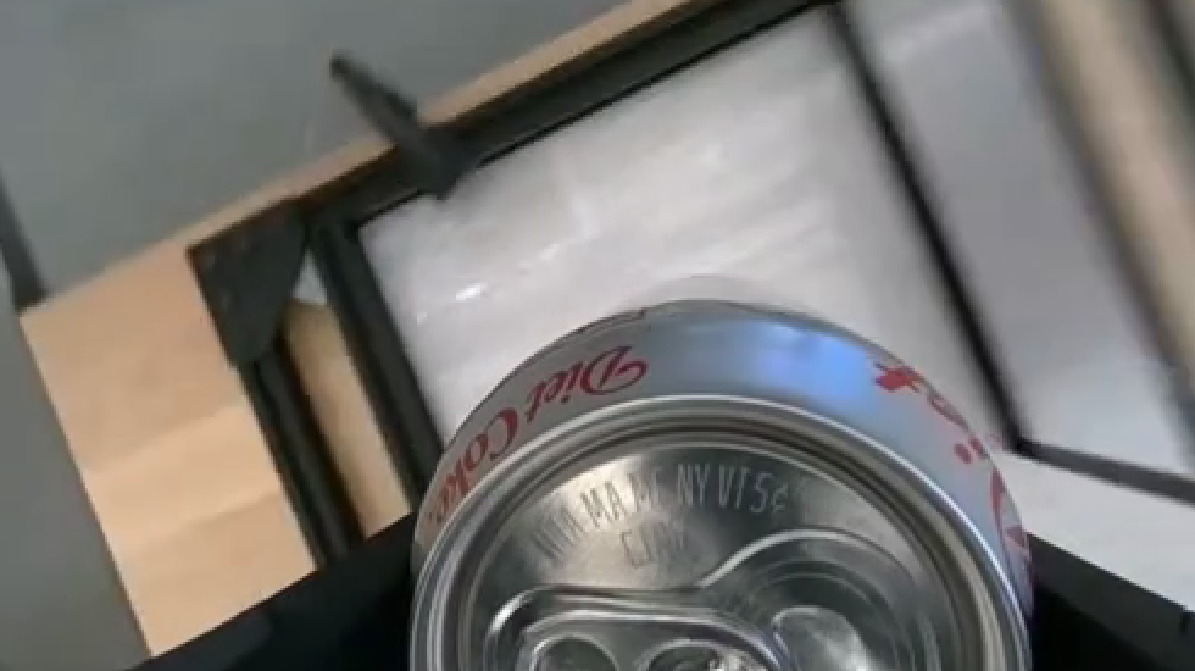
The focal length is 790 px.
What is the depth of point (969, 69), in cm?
31.5
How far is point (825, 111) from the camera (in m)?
0.33
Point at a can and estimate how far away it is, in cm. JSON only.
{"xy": [723, 613], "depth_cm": 8.5}
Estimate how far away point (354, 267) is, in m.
0.36
